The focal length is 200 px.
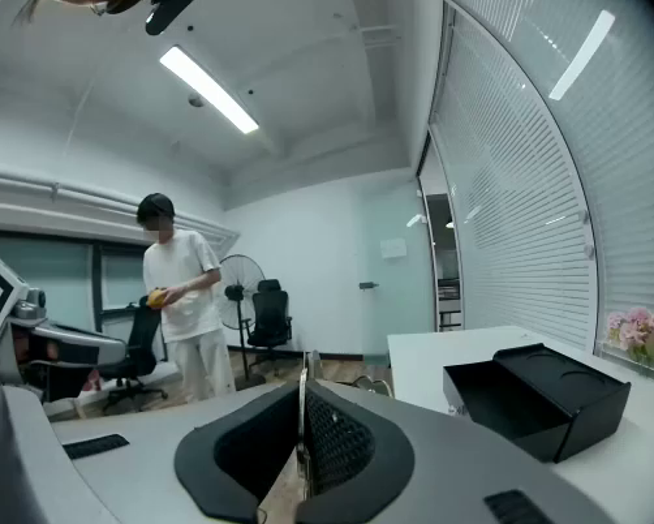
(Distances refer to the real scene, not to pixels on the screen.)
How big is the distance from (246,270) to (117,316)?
5.816ft

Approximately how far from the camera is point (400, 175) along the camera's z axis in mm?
2424

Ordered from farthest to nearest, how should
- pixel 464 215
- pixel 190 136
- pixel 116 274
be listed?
pixel 190 136, pixel 116 274, pixel 464 215

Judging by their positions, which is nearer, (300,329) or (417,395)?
(417,395)

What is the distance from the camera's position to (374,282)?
2373 millimetres

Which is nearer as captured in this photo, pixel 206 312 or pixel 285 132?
pixel 206 312

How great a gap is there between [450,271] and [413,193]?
1.024 m

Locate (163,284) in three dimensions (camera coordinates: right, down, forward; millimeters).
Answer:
(-900, 109, 860)

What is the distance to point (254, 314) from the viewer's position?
8.177 ft

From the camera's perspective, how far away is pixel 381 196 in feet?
8.098

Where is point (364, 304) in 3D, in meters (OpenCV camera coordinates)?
(0.463, 0.514, 2.386)

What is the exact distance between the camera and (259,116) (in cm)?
214.0

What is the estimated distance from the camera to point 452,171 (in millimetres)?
1314

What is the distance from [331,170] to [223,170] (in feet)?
6.375

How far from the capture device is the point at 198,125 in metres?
2.004

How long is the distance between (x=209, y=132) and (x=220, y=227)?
1.367 meters

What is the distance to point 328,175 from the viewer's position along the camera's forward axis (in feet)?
8.934
